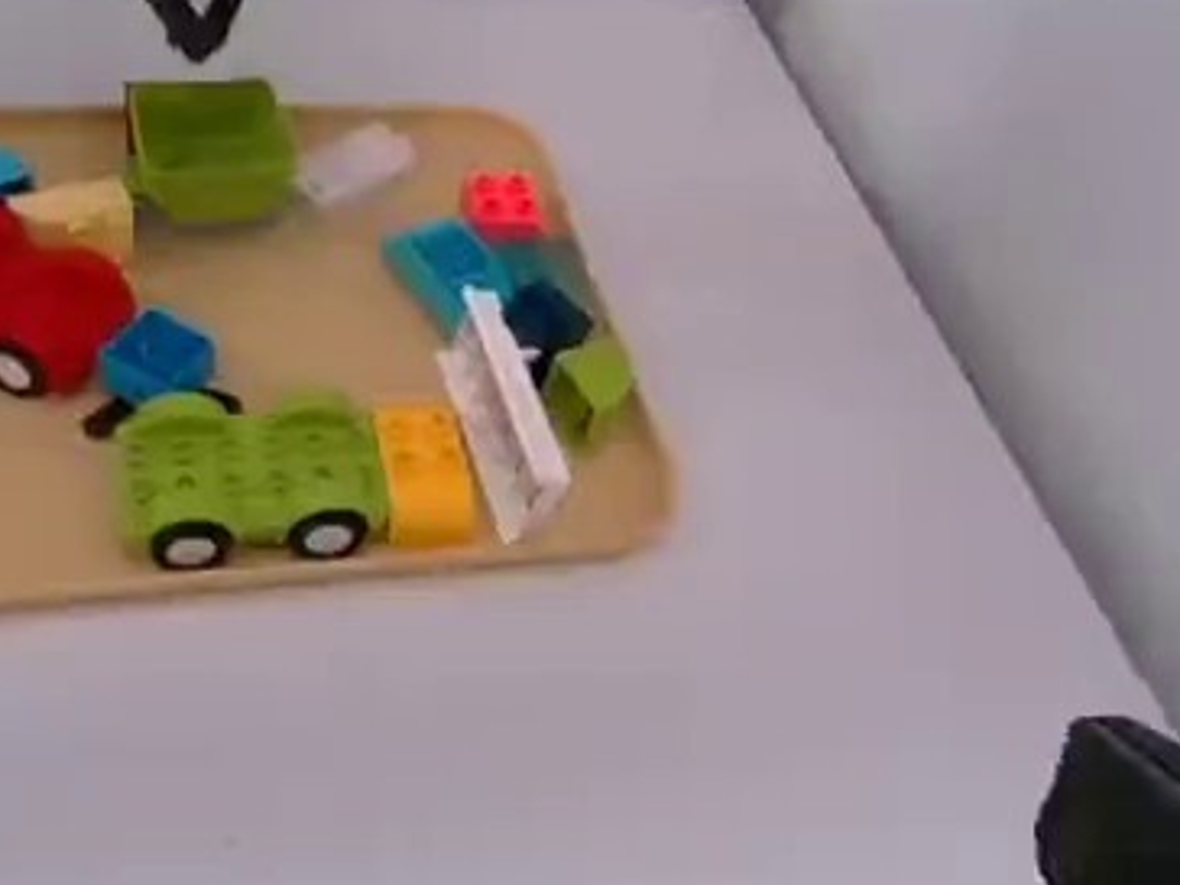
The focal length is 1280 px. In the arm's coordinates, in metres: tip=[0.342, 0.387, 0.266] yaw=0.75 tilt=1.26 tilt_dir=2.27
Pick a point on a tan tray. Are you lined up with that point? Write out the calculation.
Tan tray: pixel (50, 588)
Spot straight below the gripper: below the image
Gap right in the image ~ -0.089 m
Gap up in the image ~ 0.207 m
Image right, in the arm's axes = (cos(yaw), sin(yaw)) = (cos(0.75), sin(0.75)) = (0.732, 0.682)
Image up, in the arm's axes = (-sin(yaw), cos(yaw)) = (-0.682, 0.732)
Move = gap right * image right + gap up * image up = -0.089 * (0.732, 0.682) + 0.207 * (-0.682, 0.732) = (-0.206, 0.091) m
Goal = tip + move = (0.342, 0.387) + (-0.206, 0.091) = (0.136, 0.478) m
Distance to move = sqrt((-0.206)**2 + 0.091**2) = 0.225 m
Lined up (within 0.02 m)? 0.225 >= 0.02, so no
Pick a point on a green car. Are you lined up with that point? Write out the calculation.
Green car: pixel (251, 484)
Spot straight below the gripper: below the image
Gap right in the image ~ -0.026 m
Gap up in the image ~ 0.245 m
Image right, in the arm's axes = (cos(yaw), sin(yaw)) = (cos(0.75), sin(0.75)) = (0.732, 0.682)
Image up, in the arm's axes = (-sin(yaw), cos(yaw)) = (-0.682, 0.732)
Move = gap right * image right + gap up * image up = -0.026 * (0.732, 0.682) + 0.245 * (-0.682, 0.732) = (-0.186, 0.162) m
Goal = tip + move = (0.342, 0.387) + (-0.186, 0.162) = (0.156, 0.549) m
Distance to move = sqrt((-0.186)**2 + 0.162**2) = 0.247 m
Lined up (within 0.02 m)? 0.247 >= 0.02, so no
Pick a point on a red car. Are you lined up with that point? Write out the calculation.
Red car: pixel (1, 296)
Spot straight below the gripper: below the image
Gap right in the image ~ -0.129 m
Gap up in the image ~ 0.313 m
Image right, in the arm's axes = (cos(yaw), sin(yaw)) = (cos(0.75), sin(0.75)) = (0.732, 0.682)
Image up, in the arm's axes = (-sin(yaw), cos(yaw)) = (-0.682, 0.732)
Move = gap right * image right + gap up * image up = -0.129 * (0.732, 0.682) + 0.313 * (-0.682, 0.732) = (-0.308, 0.141) m
Goal = tip + move = (0.342, 0.387) + (-0.308, 0.141) = (0.034, 0.528) m
Distance to move = sqrt((-0.308)**2 + 0.141**2) = 0.339 m
Lined up (within 0.02 m)? 0.339 >= 0.02, so no
